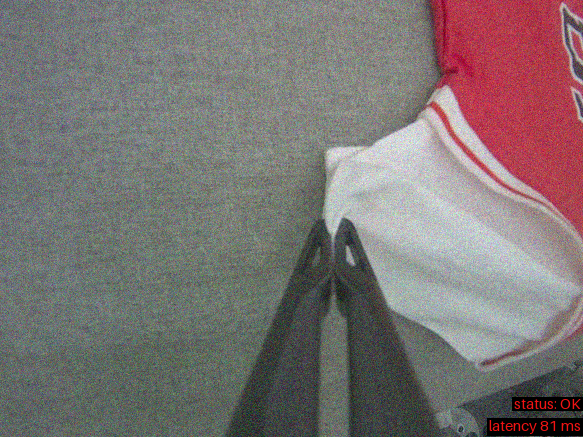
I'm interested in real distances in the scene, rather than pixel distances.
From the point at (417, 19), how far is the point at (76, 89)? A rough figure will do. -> about 14 cm
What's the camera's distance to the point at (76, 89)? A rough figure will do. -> about 10 cm
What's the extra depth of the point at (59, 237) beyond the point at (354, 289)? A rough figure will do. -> about 3 cm
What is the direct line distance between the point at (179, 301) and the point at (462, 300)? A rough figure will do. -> about 12 cm
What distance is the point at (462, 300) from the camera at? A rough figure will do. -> about 12 cm
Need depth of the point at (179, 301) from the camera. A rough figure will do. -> about 12 cm
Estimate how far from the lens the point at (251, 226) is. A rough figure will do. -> about 12 cm
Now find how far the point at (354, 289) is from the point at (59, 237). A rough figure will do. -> about 10 cm
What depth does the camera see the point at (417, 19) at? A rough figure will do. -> about 13 cm
